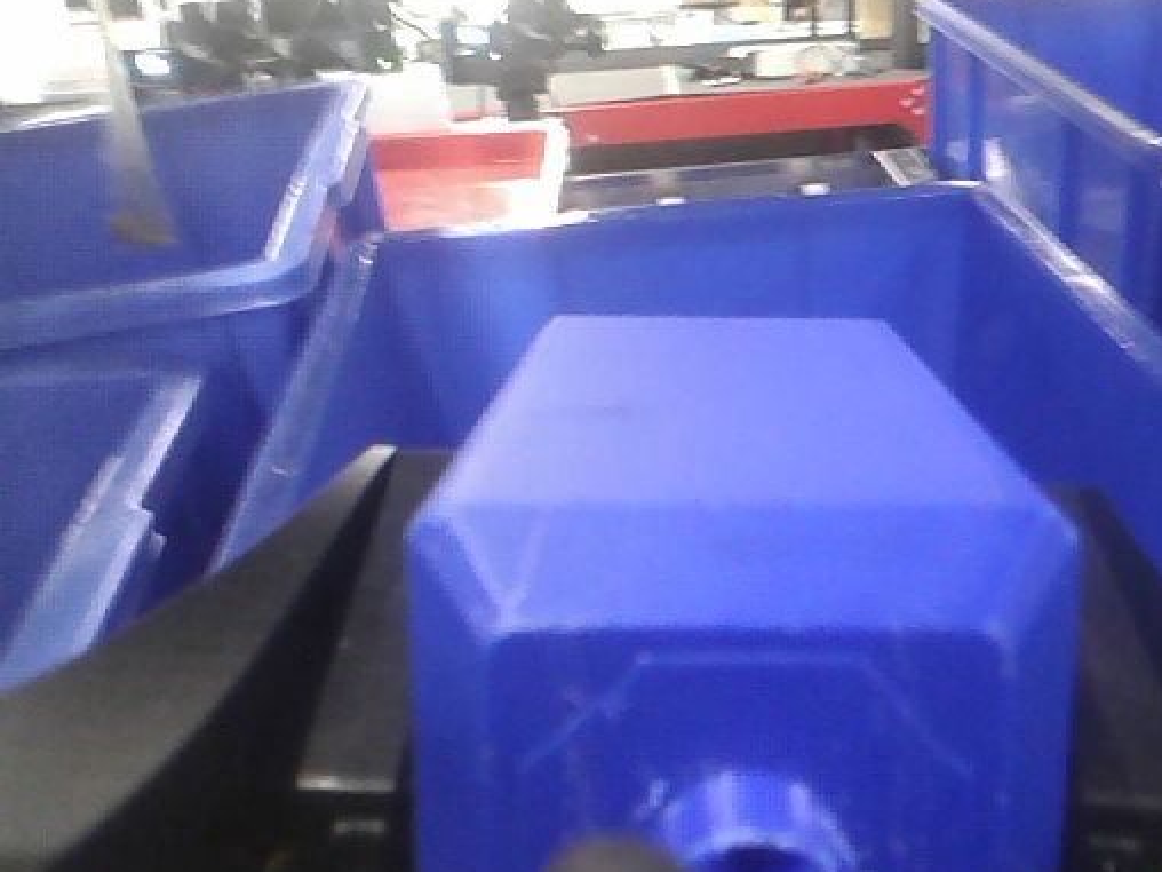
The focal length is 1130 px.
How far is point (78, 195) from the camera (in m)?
0.802
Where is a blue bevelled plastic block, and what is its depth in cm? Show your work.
Position in the image: (744, 603)
Edges: (412, 608), (1073, 608)
Size in the image = 1073 - 412 = 661 px
True size ≈ 4.4 cm
Depth = focal length × true size / size in the image = 1130 × 4.4 / 661 = 7.5 cm
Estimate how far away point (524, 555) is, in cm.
7.3
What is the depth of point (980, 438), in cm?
9.6
